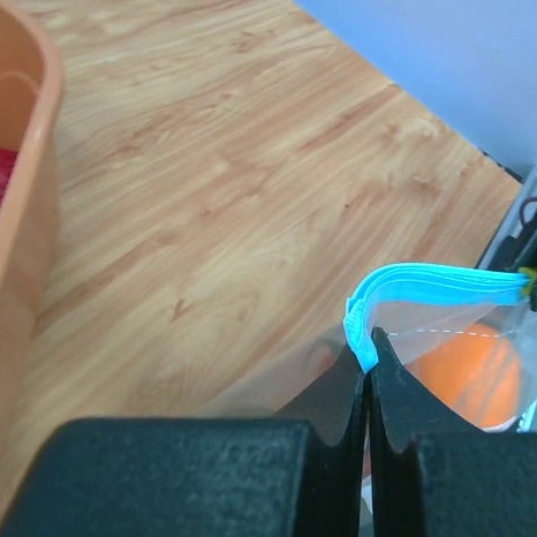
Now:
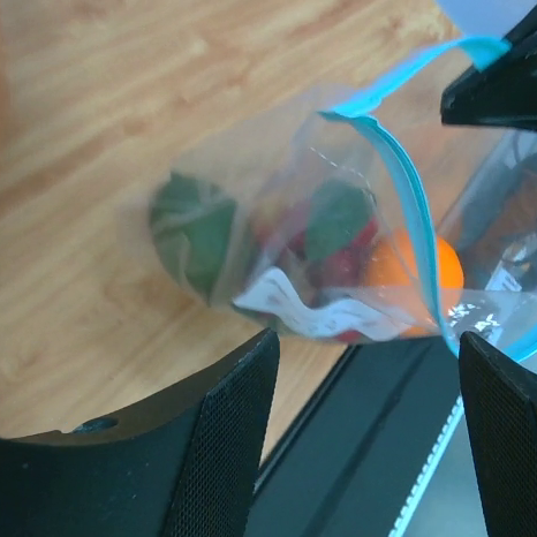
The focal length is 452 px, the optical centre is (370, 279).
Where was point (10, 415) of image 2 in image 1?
hidden
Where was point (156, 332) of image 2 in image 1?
hidden
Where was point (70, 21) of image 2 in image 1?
[114, 159]
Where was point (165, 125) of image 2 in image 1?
[193, 233]
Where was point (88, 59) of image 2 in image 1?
[127, 186]
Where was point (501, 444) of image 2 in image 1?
on the gripper
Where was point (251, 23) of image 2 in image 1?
[266, 143]
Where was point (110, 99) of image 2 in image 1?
[145, 217]
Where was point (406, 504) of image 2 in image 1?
out of view
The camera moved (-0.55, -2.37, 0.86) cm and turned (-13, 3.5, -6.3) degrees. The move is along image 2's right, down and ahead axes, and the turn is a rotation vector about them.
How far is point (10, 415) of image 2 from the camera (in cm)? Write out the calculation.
Match in image 1: hidden, so can't triangulate
Estimated depth ≈ 28.5 cm
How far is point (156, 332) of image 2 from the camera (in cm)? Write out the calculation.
Match in image 1: hidden, so can't triangulate
Estimated depth ≈ 34.0 cm
